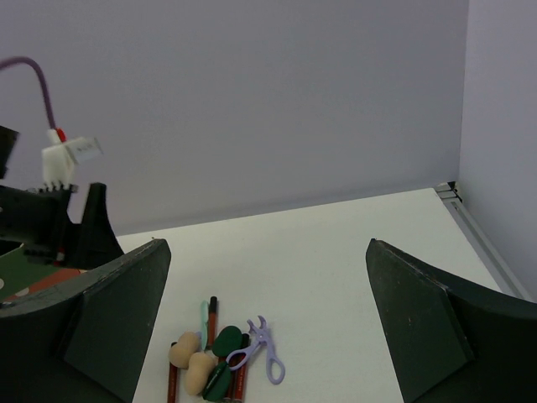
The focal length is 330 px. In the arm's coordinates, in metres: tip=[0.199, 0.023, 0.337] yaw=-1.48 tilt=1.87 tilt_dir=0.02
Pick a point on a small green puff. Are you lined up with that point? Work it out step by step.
Small green puff: pixel (228, 342)
Spot straight below the gripper: below the picture
Offset right in the picture ≈ -0.144 m
Offset up in the picture ≈ 0.197 m
Picture right, in the arm's axes = (cos(yaw), sin(yaw)) = (cos(-1.48), sin(-1.48)) = (0.091, -0.996)
Picture up, in the arm's axes = (-sin(yaw), cos(yaw)) = (0.996, 0.091)
Move = offset right × picture right + offset up × picture up = -0.144 × (0.091, -0.996) + 0.197 × (0.996, 0.091) = (0.183, 0.161) m
New position = tip + move = (0.199, 0.023) + (0.183, 0.161) = (0.382, 0.184) m
Distance to move = √(0.183² + 0.161²) = 0.244 m
Lined up (within 0.02 m)? 0.244 ≥ 0.02, so no
